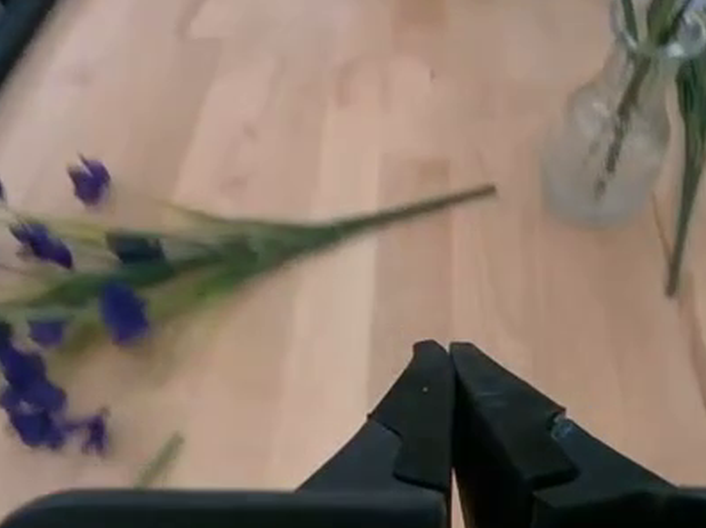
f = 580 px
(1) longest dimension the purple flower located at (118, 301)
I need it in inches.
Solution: 1.3 in.
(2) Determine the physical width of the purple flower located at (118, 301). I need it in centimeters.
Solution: 2.3 cm.
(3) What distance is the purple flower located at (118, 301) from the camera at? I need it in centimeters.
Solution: 30.6 cm.
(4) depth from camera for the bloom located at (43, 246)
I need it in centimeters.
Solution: 33.1 cm.
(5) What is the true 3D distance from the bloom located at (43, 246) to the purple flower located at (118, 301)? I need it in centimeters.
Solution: 6.9 cm.
